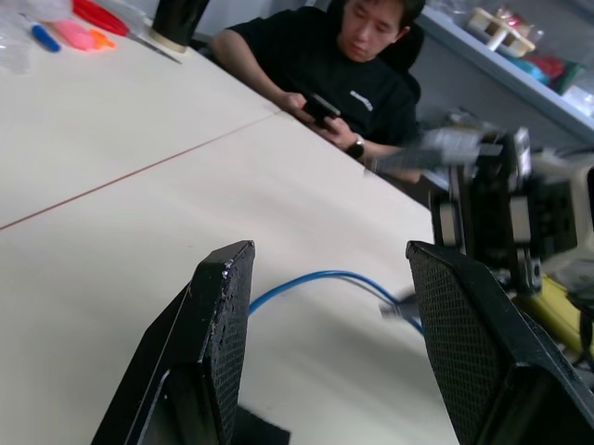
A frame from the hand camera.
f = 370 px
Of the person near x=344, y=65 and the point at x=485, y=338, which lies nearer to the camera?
That would be the point at x=485, y=338.
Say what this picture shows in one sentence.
The picture shows a tilted view past two black gripper fingers of a light-coloured table, with someone seated on its far side.
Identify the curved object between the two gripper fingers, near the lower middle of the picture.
It is a blue cable.
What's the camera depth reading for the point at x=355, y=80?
About 1.029 m from the camera.
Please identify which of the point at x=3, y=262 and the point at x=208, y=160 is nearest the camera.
The point at x=3, y=262.
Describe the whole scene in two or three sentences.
A pair of black gripper fingers reaches over a pale tabletop, with a blue cable between them and part of another robotic device at the right. Across the table, a person in a black T-shirt sits looking down at a phone. A few small items lie at the top left of the table, and a cluttered shelf is at the upper right.
